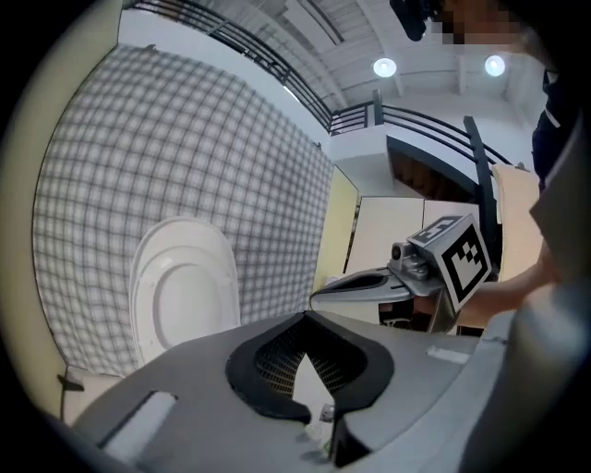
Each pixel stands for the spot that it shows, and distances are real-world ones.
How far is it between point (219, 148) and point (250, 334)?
0.75 meters

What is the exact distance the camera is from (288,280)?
103.8 cm

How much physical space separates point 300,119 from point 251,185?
210.8cm

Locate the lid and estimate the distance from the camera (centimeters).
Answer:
(179,295), 35.3 centimeters

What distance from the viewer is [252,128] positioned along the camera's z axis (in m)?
0.64

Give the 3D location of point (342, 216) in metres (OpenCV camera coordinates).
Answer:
(0.512, -0.245, 1.549)

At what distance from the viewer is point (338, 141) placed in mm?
2330

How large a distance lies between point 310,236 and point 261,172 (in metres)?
0.65

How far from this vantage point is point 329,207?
133.4 cm

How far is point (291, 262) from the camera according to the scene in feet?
3.40

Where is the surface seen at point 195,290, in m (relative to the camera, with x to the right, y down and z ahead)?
(-0.345, 0.178, 0.392)

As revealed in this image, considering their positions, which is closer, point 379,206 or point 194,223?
point 194,223

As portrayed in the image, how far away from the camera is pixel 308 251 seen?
1184 mm

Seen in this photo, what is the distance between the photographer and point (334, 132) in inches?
101.59

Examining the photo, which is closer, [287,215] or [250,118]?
[250,118]

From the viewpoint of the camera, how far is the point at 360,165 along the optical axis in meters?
2.25

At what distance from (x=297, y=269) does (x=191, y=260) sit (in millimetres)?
839

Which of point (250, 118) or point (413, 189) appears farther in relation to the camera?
point (413, 189)
